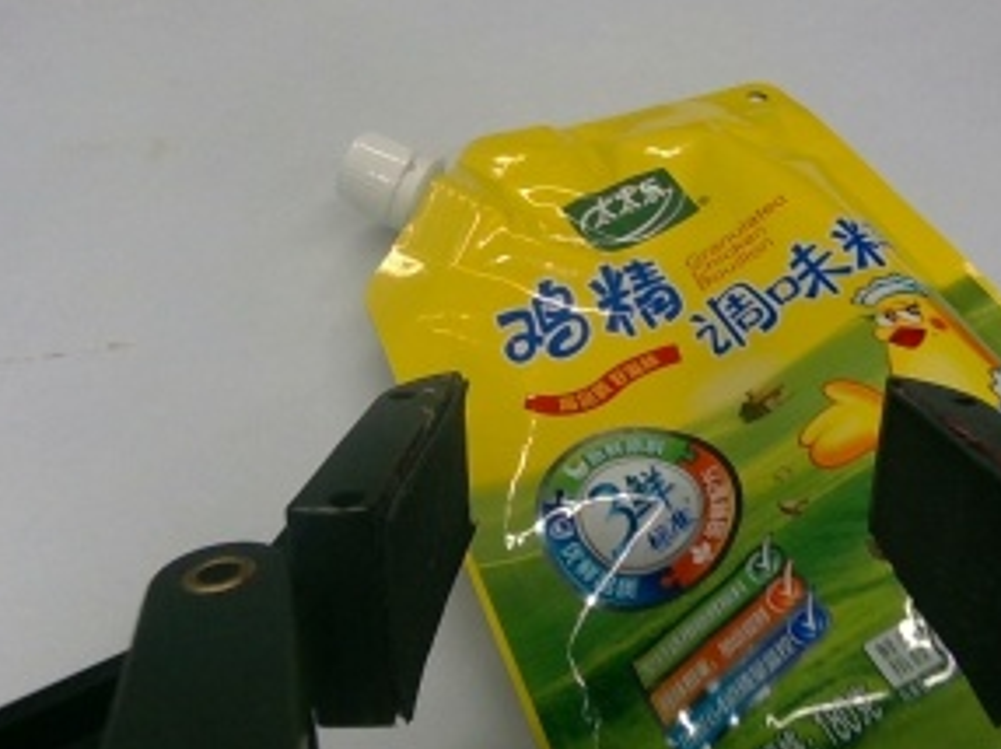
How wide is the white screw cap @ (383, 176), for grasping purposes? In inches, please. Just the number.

0.9

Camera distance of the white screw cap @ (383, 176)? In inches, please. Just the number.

7.6

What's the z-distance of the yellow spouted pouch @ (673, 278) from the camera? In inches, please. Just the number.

7.6

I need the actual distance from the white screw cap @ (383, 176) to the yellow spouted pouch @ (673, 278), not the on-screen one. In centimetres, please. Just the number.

7.9

